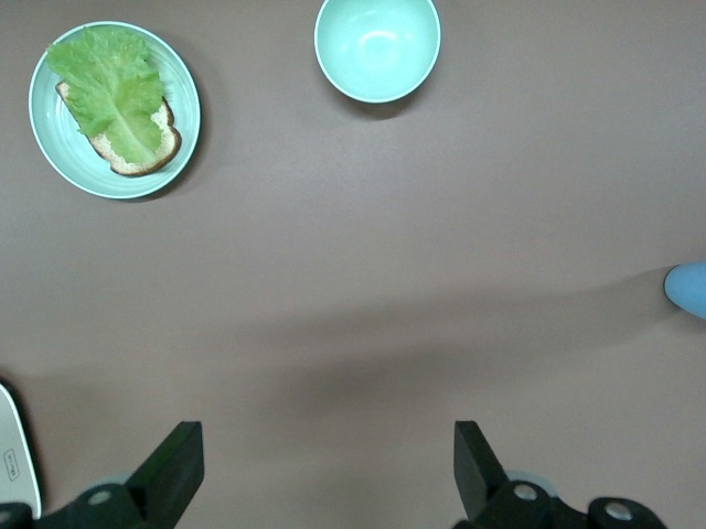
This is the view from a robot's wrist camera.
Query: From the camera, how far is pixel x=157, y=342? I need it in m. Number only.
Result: 0.550
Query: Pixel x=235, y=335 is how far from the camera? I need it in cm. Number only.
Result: 54.7
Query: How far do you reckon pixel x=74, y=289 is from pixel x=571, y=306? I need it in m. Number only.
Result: 0.632
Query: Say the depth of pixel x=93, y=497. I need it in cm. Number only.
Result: 10.3
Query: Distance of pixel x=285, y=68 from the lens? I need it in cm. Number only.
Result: 50.2
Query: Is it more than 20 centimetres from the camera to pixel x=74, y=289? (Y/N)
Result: Y
